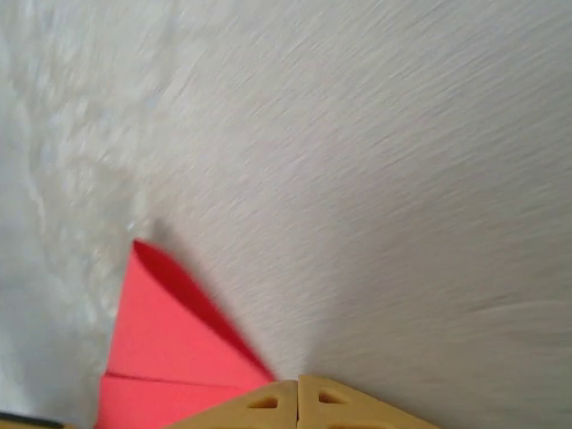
depth to the spot at pixel [447, 16]	0.061 m
the spot at pixel [369, 258] depth estimate	0.077 m
distance from camera to the spot at pixel [214, 101]	0.096 m
range to the spot at pixel [258, 310]	0.099 m
distance camera to the spot at pixel [121, 95]	0.121 m
the spot at pixel [251, 133] depth value	0.091 m
depth reading for the spot at pixel [252, 214]	0.095 m
